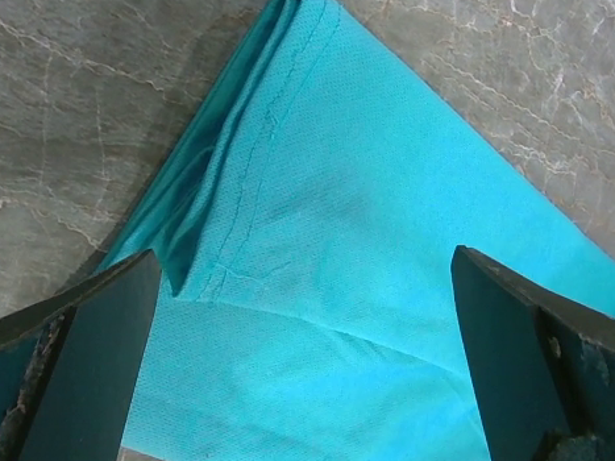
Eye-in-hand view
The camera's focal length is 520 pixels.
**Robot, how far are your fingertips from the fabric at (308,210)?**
around 2.2 inches

